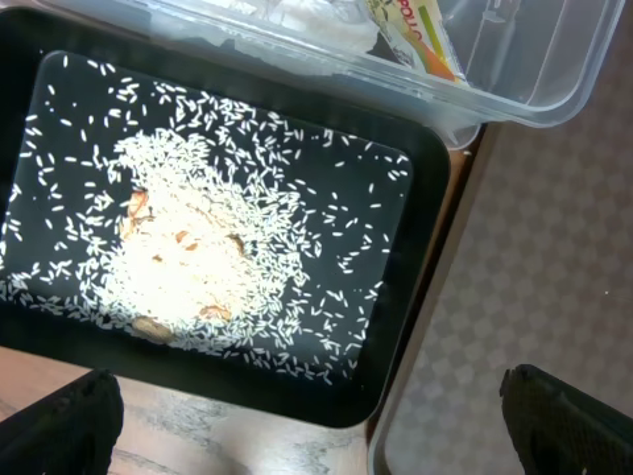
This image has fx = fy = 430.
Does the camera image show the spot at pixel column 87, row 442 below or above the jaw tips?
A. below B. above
A
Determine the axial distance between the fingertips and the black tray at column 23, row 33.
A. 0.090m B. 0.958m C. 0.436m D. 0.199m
D
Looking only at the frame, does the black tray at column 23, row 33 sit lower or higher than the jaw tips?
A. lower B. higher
B
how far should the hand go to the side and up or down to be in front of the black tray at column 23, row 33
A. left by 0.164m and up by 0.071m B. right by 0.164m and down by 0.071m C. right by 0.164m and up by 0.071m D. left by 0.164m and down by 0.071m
A
